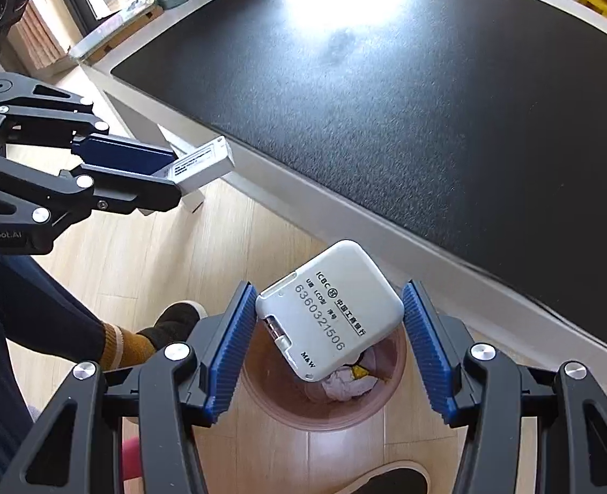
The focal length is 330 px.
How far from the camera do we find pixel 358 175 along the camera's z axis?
0.633 feet

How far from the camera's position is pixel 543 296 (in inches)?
5.65

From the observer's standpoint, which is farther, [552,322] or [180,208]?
[180,208]

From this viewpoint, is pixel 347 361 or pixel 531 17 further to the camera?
pixel 531 17

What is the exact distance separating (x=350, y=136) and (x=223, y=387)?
175 millimetres

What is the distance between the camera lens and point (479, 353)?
7.5 centimetres

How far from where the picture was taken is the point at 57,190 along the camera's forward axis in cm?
10.4

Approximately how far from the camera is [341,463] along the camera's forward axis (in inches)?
19.38

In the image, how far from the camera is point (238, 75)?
25.4 centimetres

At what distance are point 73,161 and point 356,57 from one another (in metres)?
1.103

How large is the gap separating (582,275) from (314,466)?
535 millimetres

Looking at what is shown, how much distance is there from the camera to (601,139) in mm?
174

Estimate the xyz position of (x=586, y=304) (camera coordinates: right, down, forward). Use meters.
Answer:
(0.159, 0.039, 0.135)

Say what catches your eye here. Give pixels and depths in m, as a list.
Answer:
- square white bank token [330,324]: 0.117 m
- pink waste bin [386,391]: 0.360 m

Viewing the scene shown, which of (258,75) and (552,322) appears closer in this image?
(552,322)

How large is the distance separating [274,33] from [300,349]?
0.299m

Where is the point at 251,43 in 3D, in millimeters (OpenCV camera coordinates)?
(-55, -197, 277)

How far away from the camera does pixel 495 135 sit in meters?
0.190
